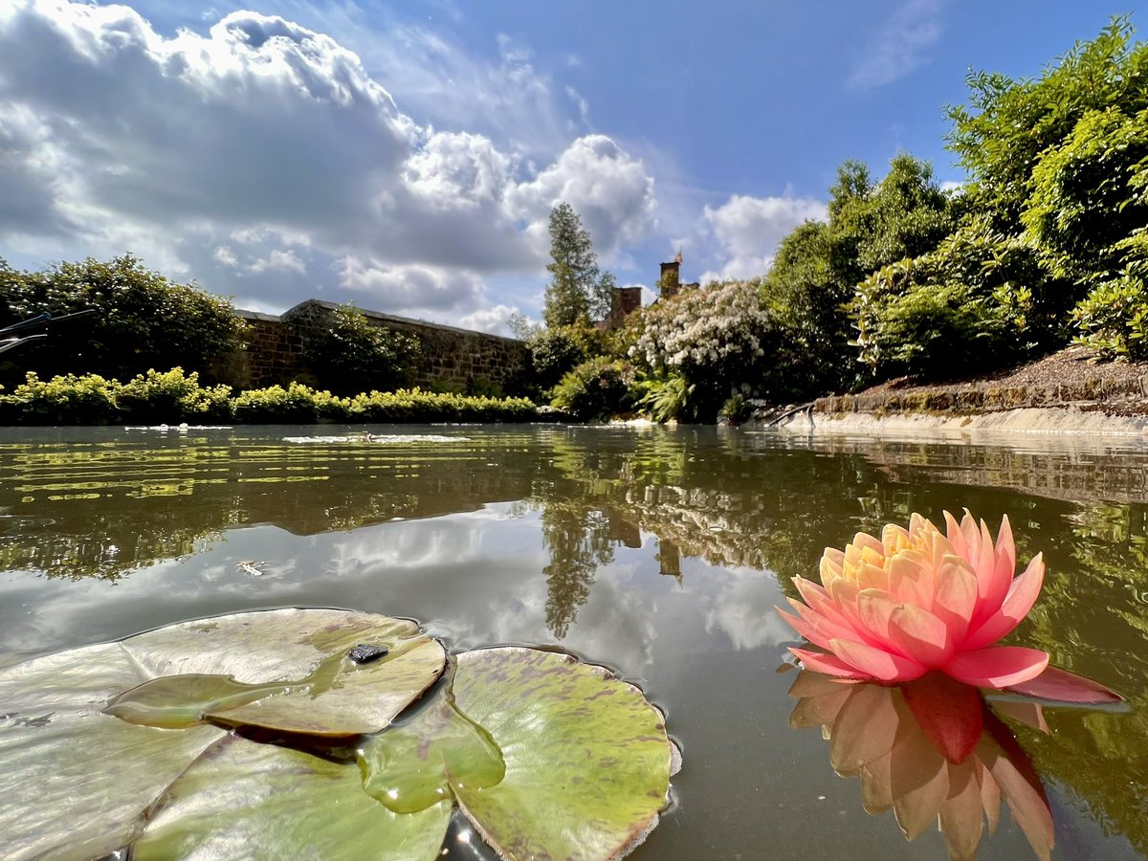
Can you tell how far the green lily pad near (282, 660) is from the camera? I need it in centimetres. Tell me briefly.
That's 27.5 centimetres.
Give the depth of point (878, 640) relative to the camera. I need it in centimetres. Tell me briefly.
Point (878, 640) sits about 26.3 centimetres away.
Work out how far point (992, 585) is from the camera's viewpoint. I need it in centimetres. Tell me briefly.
It's roughly 26.2 centimetres from the lens.
